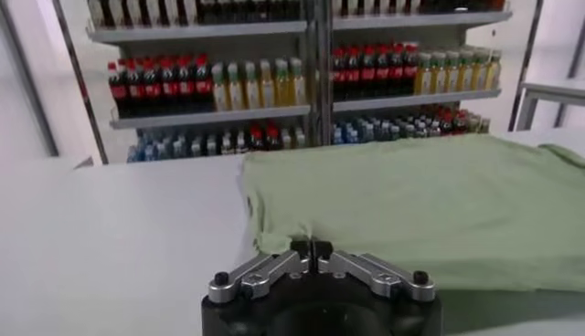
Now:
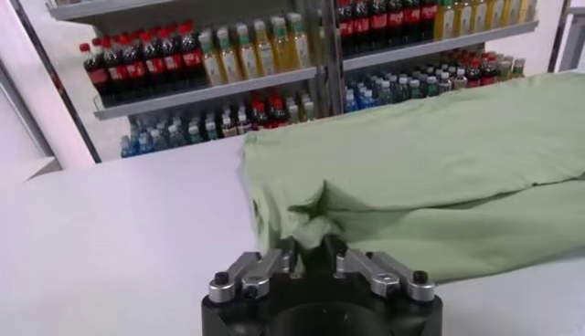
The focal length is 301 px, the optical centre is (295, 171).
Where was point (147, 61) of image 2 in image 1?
[164, 84]
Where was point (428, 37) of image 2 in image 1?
[408, 92]
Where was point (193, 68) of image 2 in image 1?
[203, 94]
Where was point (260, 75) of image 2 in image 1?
[261, 107]
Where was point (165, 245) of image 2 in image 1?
[183, 217]
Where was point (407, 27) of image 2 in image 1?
[391, 82]
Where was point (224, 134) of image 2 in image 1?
[223, 154]
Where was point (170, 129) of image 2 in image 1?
[175, 144]
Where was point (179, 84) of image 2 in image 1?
[189, 106]
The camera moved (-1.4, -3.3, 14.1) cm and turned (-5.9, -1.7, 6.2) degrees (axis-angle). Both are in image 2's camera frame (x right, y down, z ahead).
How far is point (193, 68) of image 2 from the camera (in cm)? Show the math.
In image 1: (203, 94)
Lens distortion: small
With the camera's turn undone = (203, 94) rotated by (5.9, 1.7, -6.2) degrees = (200, 71)
Shift in x = 200 - 193 = 7 px, too small to triangulate
Estimated depth: about 114.4 cm
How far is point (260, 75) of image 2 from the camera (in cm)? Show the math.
In image 1: (261, 107)
Lens distortion: small
With the camera's turn undone = (261, 107) rotated by (5.9, 1.7, -6.2) degrees = (261, 78)
Shift in y = 78 - 75 = 3 px, too small to triangulate
Estimated depth: about 120.2 cm
